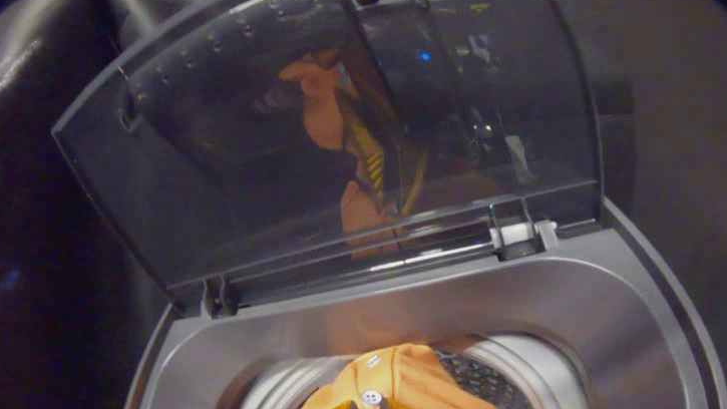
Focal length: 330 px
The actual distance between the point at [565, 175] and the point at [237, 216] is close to 22.0 cm.
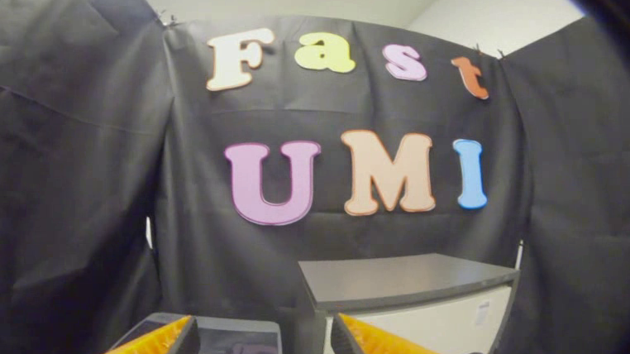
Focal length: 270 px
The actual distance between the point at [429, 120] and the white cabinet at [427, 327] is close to 77.7 cm.
